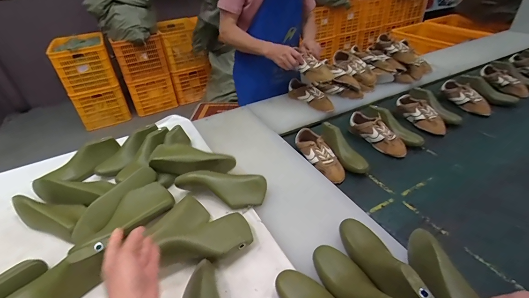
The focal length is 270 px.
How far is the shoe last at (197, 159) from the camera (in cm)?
76.0
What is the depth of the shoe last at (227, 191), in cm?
69.6
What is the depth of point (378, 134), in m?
0.937
